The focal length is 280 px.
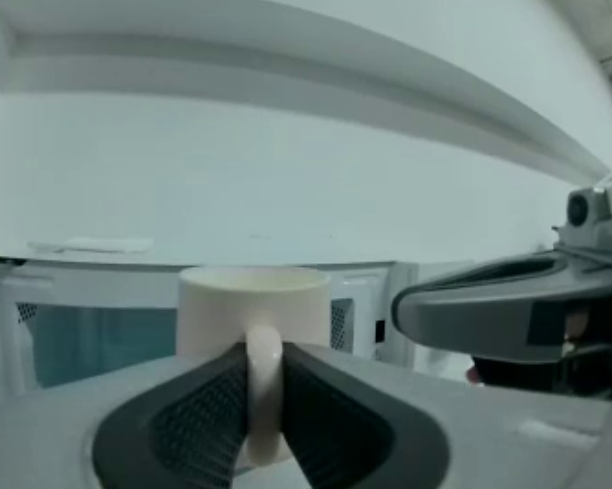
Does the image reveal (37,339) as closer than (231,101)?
Yes

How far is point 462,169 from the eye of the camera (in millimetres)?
858

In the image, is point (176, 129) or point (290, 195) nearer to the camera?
point (176, 129)

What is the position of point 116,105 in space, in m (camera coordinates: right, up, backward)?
(-0.392, 0.286, -0.448)

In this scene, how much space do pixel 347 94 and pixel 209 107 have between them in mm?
364

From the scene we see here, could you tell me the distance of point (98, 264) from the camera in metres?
0.165

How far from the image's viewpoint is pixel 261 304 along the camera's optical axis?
0.392 ft

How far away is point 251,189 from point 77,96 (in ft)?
1.436

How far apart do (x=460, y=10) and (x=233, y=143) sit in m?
0.802

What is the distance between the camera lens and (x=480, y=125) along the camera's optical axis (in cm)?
91.2

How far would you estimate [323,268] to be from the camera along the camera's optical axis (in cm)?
24.1

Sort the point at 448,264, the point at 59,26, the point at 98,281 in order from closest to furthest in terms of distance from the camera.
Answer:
the point at 98,281 → the point at 448,264 → the point at 59,26

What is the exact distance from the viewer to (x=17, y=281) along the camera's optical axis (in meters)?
0.137

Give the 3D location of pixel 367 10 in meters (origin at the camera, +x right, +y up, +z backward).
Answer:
(0.152, 0.510, -0.483)

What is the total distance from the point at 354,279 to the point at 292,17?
53.9 cm

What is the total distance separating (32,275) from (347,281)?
0.837 ft

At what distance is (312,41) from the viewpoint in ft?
1.766

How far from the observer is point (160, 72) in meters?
0.479

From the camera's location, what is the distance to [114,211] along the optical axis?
1.517ft

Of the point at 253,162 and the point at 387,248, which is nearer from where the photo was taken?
the point at 253,162

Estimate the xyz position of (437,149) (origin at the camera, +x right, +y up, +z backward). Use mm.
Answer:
(417, 289, -805)

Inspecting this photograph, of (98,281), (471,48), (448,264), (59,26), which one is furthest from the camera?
(471,48)

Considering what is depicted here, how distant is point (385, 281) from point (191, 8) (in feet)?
1.949
